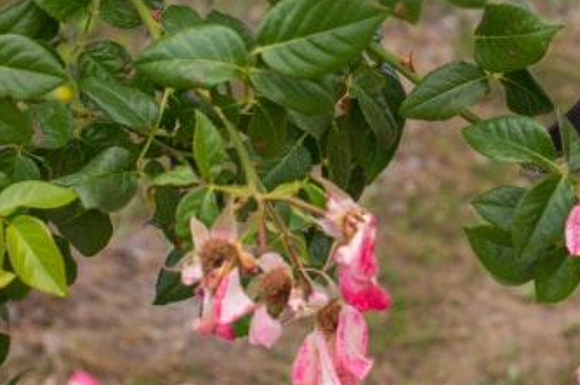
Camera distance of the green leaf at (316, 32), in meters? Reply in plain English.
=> Roughly 1.27 meters from the viewpoint.
